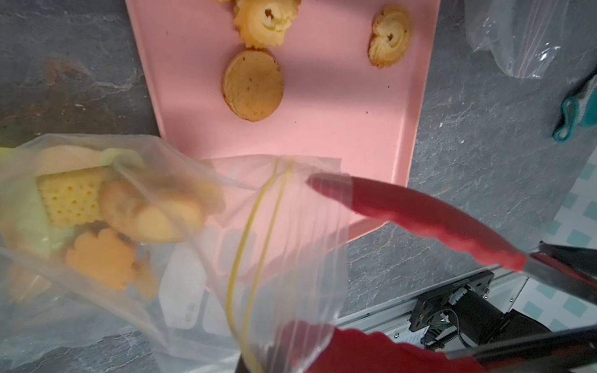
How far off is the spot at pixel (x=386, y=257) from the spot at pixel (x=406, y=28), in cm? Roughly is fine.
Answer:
Somewhere around 24 centimeters.
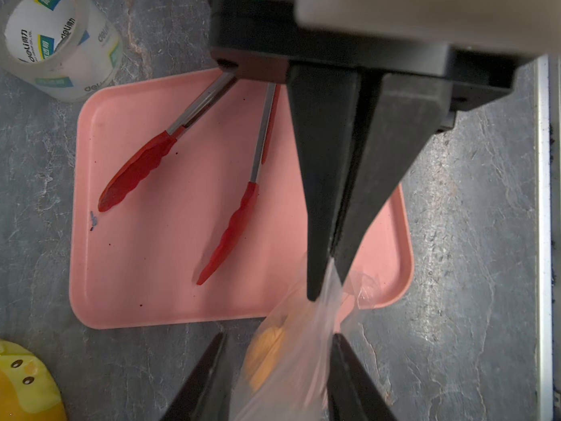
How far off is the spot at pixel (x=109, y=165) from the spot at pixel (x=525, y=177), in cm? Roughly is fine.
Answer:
Somewhere around 39 centimeters.
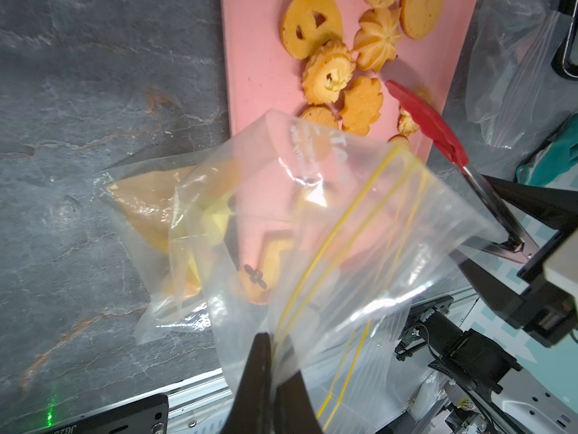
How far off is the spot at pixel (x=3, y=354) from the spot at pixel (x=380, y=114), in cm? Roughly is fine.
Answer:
Somewhere around 32 centimeters.
